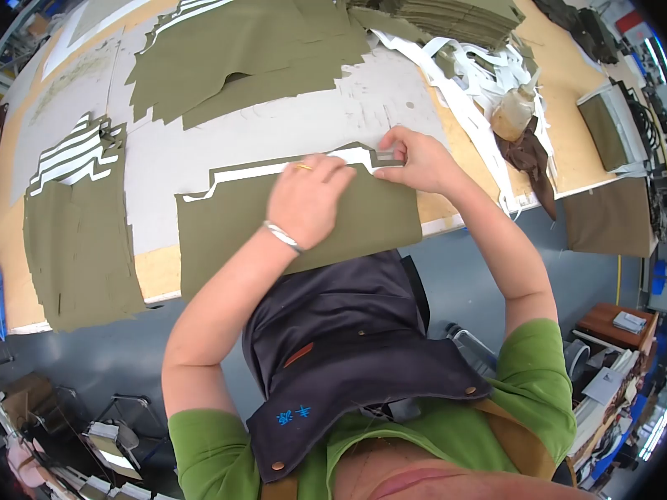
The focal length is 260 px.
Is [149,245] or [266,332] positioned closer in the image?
[149,245]

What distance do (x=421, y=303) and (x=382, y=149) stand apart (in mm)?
285

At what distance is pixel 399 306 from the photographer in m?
0.452

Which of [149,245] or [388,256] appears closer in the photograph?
[149,245]

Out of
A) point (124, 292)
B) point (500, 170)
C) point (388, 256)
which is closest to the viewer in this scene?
point (124, 292)

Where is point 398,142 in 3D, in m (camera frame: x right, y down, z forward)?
(0.096, -0.154, 0.340)

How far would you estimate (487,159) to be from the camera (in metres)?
0.370

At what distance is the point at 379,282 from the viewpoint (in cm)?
46.7

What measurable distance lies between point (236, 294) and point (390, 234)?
0.226 metres

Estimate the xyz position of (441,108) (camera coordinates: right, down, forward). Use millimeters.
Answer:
(190, -241, 368)

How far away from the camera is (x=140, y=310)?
32.3 centimetres

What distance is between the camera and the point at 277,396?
0.266 metres

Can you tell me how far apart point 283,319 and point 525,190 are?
51.7cm

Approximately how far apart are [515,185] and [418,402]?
15.76 inches

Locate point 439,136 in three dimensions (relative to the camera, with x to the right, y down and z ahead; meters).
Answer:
(0.173, -0.182, 0.361)

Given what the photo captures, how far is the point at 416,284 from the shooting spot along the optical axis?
48.3 cm

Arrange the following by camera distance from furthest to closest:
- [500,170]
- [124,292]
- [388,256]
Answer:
[388,256], [500,170], [124,292]

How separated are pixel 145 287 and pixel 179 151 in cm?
22.3

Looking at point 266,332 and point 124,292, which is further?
point 266,332

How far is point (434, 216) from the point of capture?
0.361 meters

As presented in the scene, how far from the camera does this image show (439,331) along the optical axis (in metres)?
1.135

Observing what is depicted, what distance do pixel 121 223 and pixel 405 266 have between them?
21.03 inches

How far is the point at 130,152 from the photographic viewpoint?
0.323 metres
